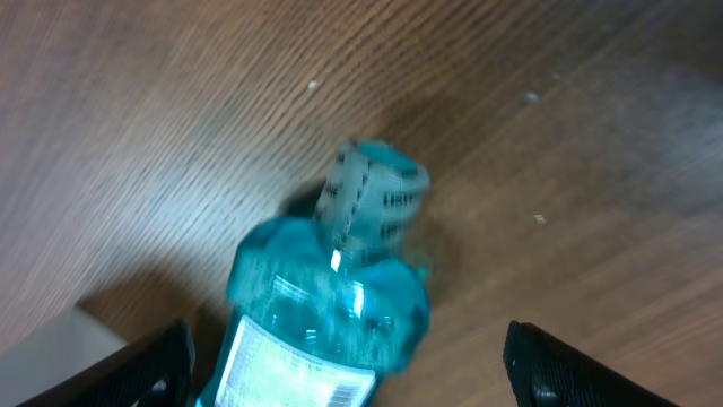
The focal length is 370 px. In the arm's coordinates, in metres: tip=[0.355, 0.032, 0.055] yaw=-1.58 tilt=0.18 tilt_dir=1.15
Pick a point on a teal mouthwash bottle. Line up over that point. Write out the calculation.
Teal mouthwash bottle: pixel (327, 306)
Spot straight below the gripper: (373, 276)
Gap right in the picture ~ -0.015 m
Gap up in the picture ~ -0.012 m
Picture right, in the arm's axes = (cos(yaw), sin(yaw)) = (cos(-1.58), sin(-1.58)) = (-0.009, -1.000)
Picture up, in the arm's axes = (-sin(yaw), cos(yaw)) = (1.000, -0.009)
Move = gap right * picture right + gap up * picture up = -0.015 * (-0.009, -1.000) + (-0.012) * (1.000, -0.009) = (-0.012, 0.015) m
Target = tip + move = (0.355, 0.032) + (-0.012, 0.015) = (0.343, 0.047) m
Distance to move = sqrt((-0.012)**2 + 0.015**2) = 0.019 m
Lined up to begin with (within 0.02 m)? 0.019 < 0.02, so yes
